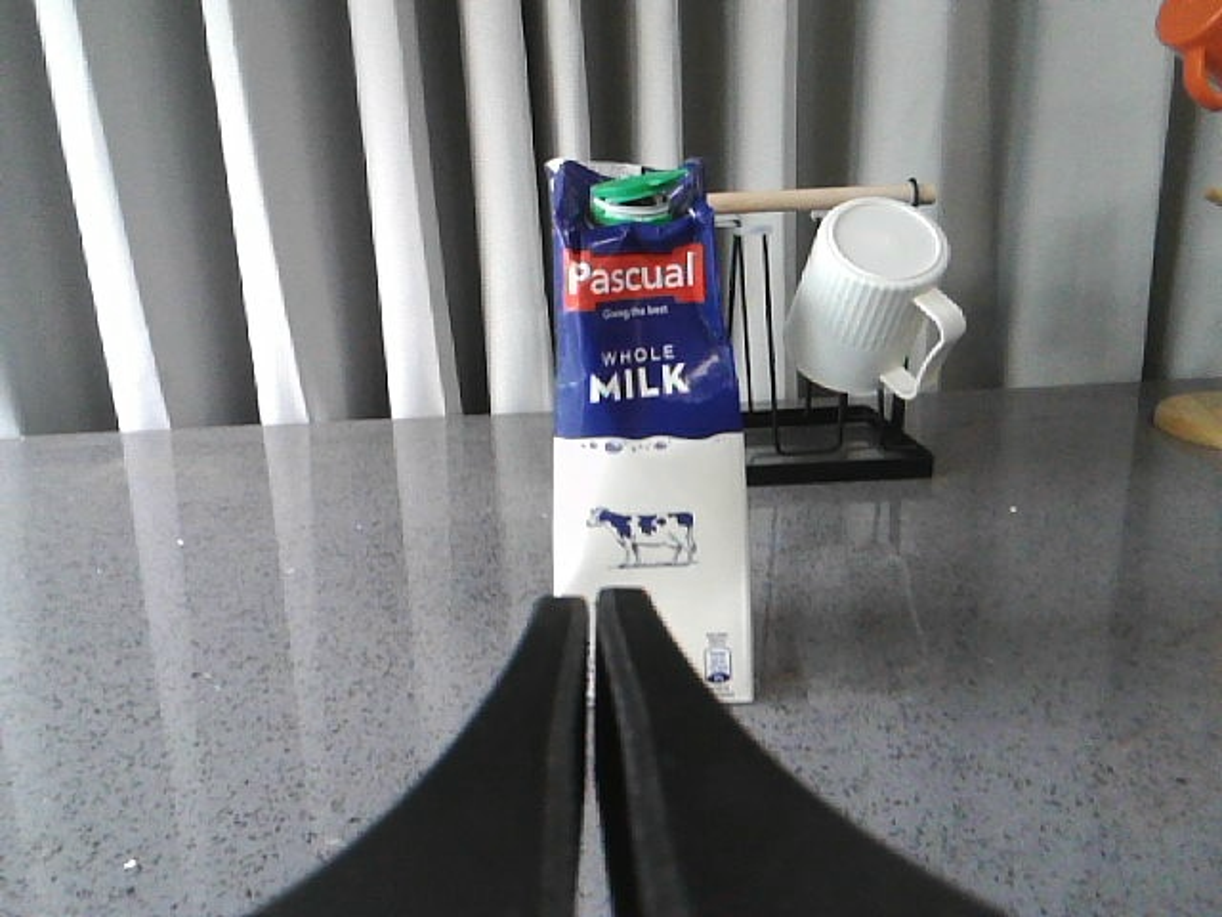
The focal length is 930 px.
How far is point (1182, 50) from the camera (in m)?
0.603
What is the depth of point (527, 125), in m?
0.733
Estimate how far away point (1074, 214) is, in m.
0.776
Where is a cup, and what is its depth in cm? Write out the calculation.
Pixel: (875, 266)
Edge pixels: (852, 392), (916, 208)
Apparent size = √((916 − 852)² + (392 − 208)²) = 195 px
Physical size ≈ 11.9 cm
Depth = focal length × physical size ÷ apparent size = 930 × 11.9 ÷ 195 = 56.8 cm
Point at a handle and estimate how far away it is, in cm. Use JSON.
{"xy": [936, 304], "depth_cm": 54.1}
